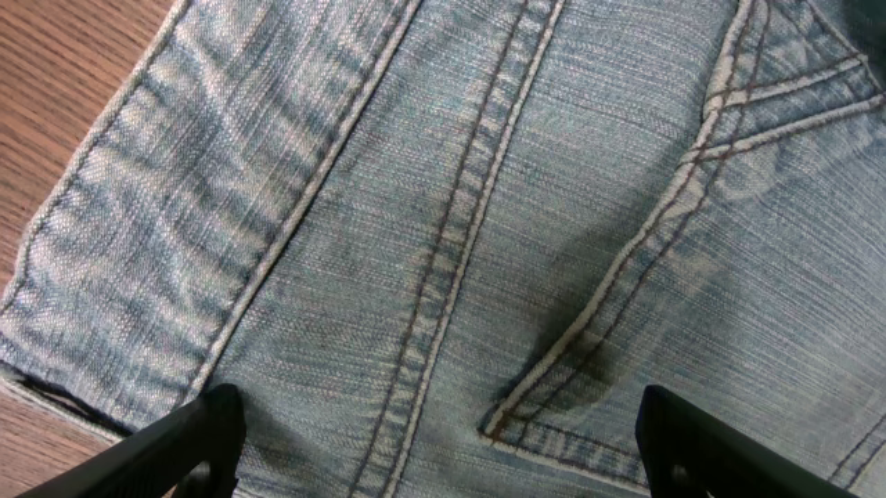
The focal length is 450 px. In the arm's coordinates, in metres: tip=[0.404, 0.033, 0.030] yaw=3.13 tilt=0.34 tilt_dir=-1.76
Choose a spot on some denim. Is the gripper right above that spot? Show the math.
Denim: pixel (445, 216)
Where the gripper would land: (433, 354)
Gap right in the image ≈ 0.003 m
Gap up in the image ≈ 0.039 m
Image right, in the arm's axes = (cos(yaw), sin(yaw)) = (cos(3.13), sin(3.13)) = (-1.000, 0.012)
Image up, in the arm's axes = (-sin(yaw), cos(yaw)) = (-0.012, -1.000)
Move = gap right × image right + gap up × image up = 0.003 × (-1.000, 0.012) + 0.039 × (-0.012, -1.000) = (-0.003, -0.039) m
New position = tip + move = (0.404, 0.033) + (-0.003, -0.039) = (0.401, -0.006) m
Length of the move = √((-0.003)² + (-0.039)²) = 0.039 m
Lined up (within 0.02 m)? 0.039 ≥ 0.02, so no
